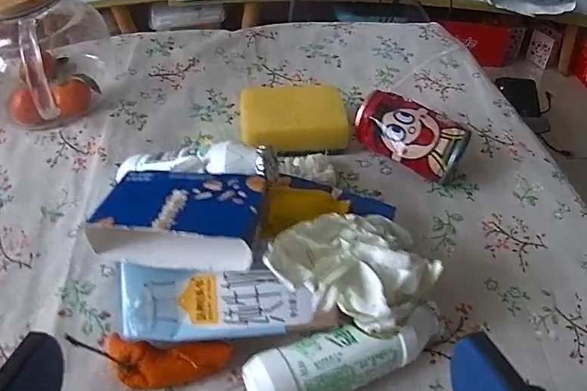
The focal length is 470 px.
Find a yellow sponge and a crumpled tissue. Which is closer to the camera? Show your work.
Yellow sponge: pixel (292, 118), depth ≈ 36.6 cm
Crumpled tissue: pixel (356, 269), depth ≈ 21.1 cm
Comparison: 21.1 < 36.6
Closer to the camera: crumpled tissue
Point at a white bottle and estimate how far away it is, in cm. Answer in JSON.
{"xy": [326, 371], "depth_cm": 22.5}
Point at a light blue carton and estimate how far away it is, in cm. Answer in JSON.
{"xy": [197, 307], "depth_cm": 24.9}
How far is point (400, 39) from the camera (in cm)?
50.4
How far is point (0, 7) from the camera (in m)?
0.330
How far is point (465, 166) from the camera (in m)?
0.371
